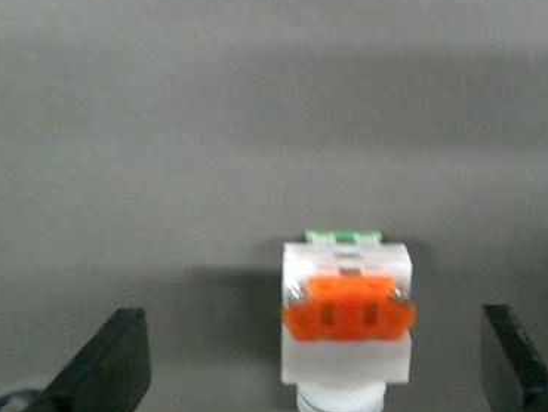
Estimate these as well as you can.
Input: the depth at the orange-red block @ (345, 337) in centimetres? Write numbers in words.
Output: sixteen centimetres
